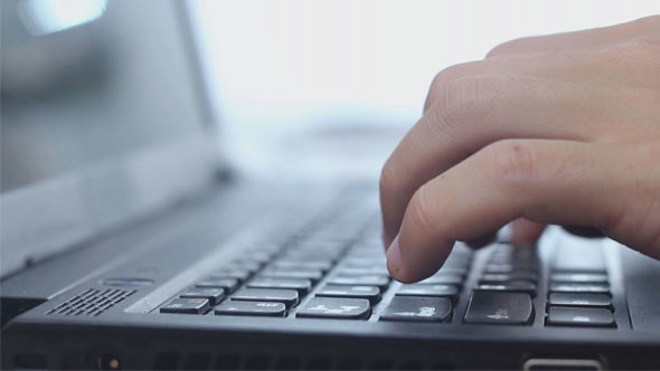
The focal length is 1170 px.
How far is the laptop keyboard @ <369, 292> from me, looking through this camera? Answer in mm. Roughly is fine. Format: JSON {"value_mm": 276}
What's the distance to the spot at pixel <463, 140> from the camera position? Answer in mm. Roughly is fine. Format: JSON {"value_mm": 274}
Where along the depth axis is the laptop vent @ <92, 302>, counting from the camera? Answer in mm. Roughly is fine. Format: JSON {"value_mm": 278}
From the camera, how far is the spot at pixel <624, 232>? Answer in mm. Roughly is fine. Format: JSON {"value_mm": 259}
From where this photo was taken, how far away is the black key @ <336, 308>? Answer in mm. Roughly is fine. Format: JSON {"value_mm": 261}
